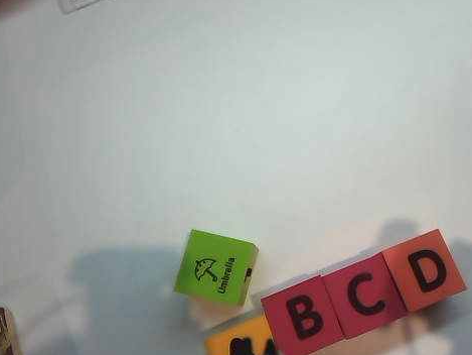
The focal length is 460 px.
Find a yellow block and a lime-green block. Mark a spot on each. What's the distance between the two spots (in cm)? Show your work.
Yellow block: at (256, 328), depth ~ 34.9 cm
Lime-green block: at (215, 270), depth ~ 36.2 cm
Offset across the image ~ 5.3 cm
Depth offset = 36.2 - 34.9 = 1.3 cm
Straight-line distance = sqrt(offset across the image**2 + depth offset**2) = sqrt(5.3**2 + 1.3**2) = 5.5 cm
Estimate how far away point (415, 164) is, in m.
0.436
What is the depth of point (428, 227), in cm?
42.0
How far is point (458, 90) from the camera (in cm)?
45.5
